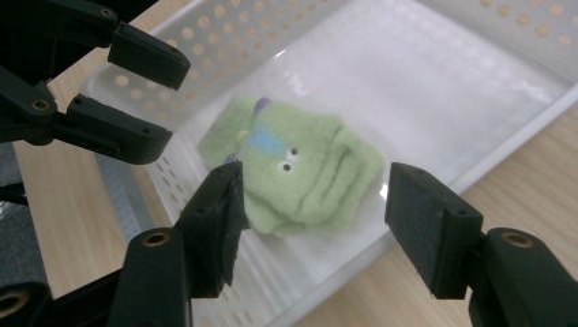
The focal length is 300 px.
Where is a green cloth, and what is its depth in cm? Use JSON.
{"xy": [311, 166], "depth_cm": 18.0}
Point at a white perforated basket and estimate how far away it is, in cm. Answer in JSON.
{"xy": [445, 75], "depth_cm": 22.9}
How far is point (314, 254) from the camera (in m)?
0.202
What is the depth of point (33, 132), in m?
0.112
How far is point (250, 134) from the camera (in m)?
0.198
